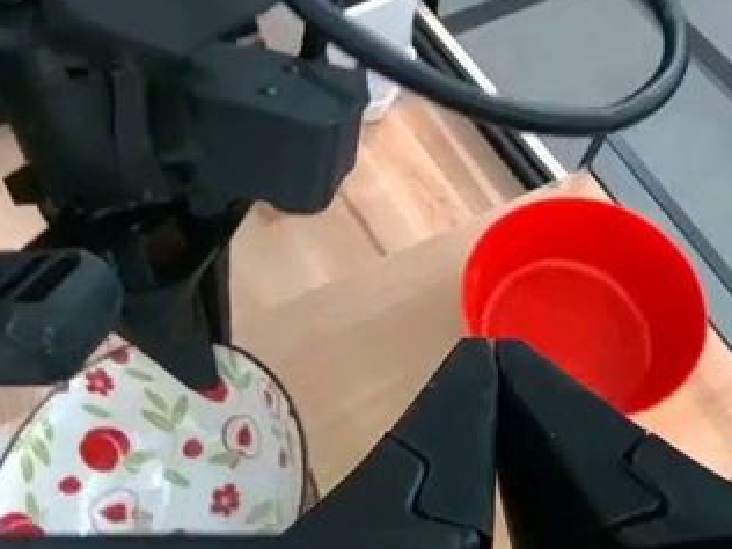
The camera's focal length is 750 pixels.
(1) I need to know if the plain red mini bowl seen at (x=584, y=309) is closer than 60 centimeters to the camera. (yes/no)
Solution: yes
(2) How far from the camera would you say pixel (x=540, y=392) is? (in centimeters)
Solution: 8.7
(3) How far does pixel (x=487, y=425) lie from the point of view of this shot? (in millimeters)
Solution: 78
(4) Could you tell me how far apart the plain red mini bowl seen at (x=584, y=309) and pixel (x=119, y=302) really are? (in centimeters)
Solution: 25.5
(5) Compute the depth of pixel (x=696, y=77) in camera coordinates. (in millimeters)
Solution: 1861
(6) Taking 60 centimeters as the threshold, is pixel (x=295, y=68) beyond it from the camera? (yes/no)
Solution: no
